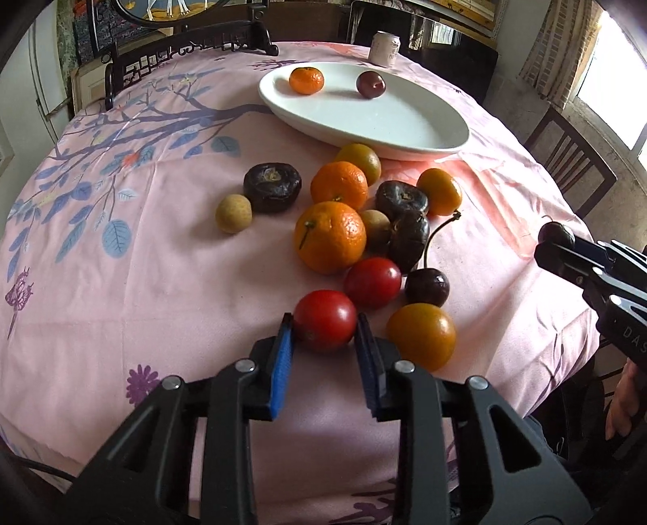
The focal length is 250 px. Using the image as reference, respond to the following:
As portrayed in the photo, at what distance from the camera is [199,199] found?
0.554 feet

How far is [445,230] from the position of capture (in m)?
0.18

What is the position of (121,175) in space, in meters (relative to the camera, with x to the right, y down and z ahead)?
(-0.200, -0.080, 0.175)

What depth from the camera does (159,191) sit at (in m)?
0.17

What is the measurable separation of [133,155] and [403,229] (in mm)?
272

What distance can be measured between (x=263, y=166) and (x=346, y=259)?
0.306 ft

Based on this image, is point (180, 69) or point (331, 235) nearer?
point (331, 235)

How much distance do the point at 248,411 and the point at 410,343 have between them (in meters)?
0.07

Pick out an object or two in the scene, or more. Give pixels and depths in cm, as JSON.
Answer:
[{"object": "small tan fruit", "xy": [233, 212], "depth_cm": 14.4}, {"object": "red tomato", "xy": [325, 318], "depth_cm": 10.5}]

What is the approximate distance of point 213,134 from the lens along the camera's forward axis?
0.707 feet

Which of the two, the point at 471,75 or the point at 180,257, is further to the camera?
the point at 471,75

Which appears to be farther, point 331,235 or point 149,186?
point 149,186

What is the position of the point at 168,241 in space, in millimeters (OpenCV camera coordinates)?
(-106, -10, 146)

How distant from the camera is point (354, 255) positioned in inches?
5.13

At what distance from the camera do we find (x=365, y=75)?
263 mm

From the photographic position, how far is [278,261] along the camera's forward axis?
0.492 feet

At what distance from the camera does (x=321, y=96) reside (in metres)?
0.27
